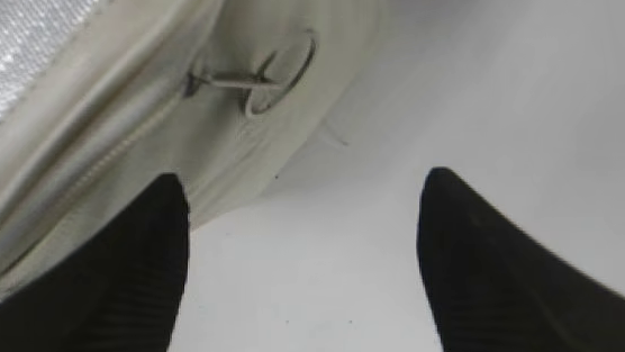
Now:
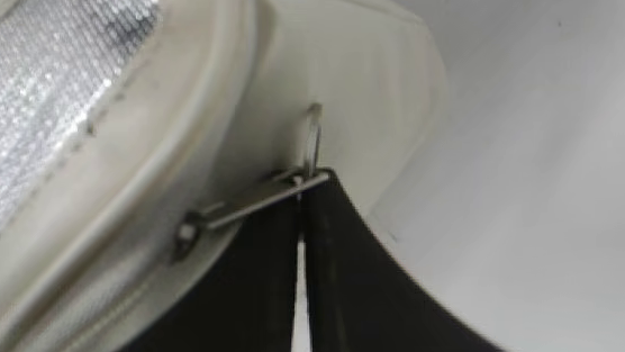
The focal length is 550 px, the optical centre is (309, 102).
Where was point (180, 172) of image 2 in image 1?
[191, 16]
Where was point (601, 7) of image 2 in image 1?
out of view
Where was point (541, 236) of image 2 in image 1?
[464, 133]
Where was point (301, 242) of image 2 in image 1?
moved
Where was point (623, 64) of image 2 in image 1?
out of view
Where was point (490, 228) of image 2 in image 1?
[423, 129]
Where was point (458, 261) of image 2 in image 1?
[396, 158]
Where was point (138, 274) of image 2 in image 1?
[156, 102]
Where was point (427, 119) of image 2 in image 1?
[371, 39]
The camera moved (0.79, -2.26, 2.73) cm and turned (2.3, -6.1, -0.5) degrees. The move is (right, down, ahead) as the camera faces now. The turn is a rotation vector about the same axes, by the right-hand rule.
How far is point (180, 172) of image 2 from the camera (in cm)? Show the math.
Match in image 1: (191, 16)
Lens distortion: small
Corrected for the turn = (191, 16) rotated by (-2.3, 6.1, 0.5) degrees = (252, 39)
Parallax in y = 39 - 172 = -133 px
Pixels from centre = 39 - 102 = -63 px
Depth = (focal length * move down - pixels from centre * move ahead) / parallax = (550 * (-2.26) - (-63) * 2.73) / (-133) = (-1243 - (-171.99)) / (-133) = -1071.01 / (-133) = 8.1 cm
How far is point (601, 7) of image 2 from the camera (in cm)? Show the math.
Match in image 1: out of view, so can't triangulate
Depth by eye: about 18.0 cm
